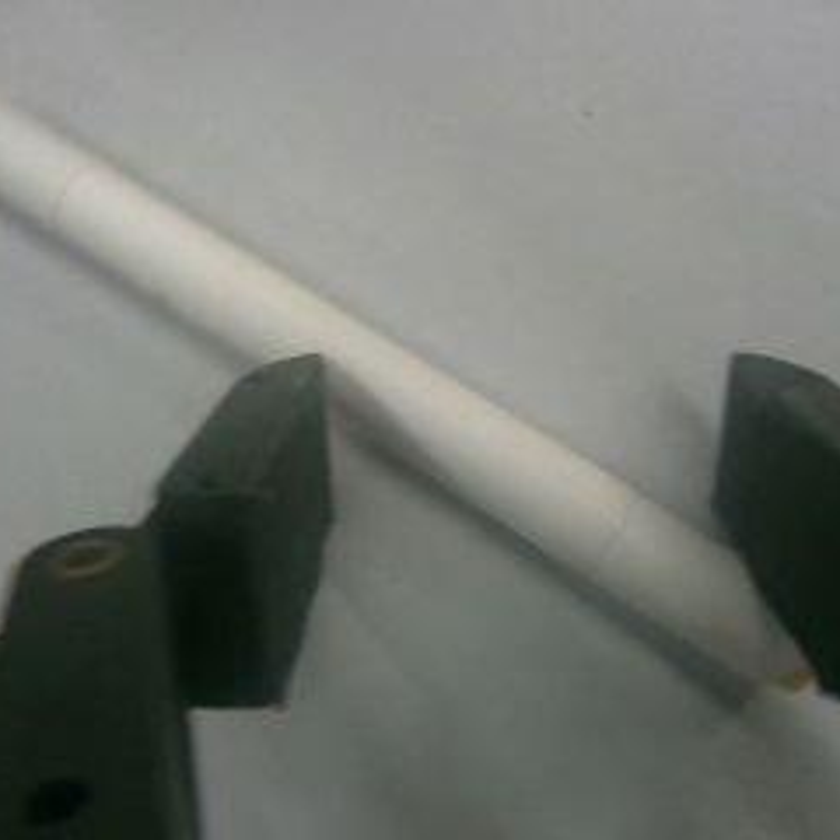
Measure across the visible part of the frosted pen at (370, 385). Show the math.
True span ≈ 1.1 cm
Edges: (351, 415), (397, 345)
Span in pixels = √((397 − 351)² + (415 − 345)²) = 84 px
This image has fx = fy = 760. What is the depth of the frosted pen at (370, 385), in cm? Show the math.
Distance from the camera = focal length × true span / span in pixels = 760 × 1.1 / 84 = 10.0 cm
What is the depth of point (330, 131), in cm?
12.4
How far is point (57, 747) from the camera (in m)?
0.049
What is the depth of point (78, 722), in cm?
5.1
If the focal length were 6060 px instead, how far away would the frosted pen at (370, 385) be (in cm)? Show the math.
Distance from the camera = focal length × true span / span in pixels = 6060 × 1.1 / 84 = 79.4 cm
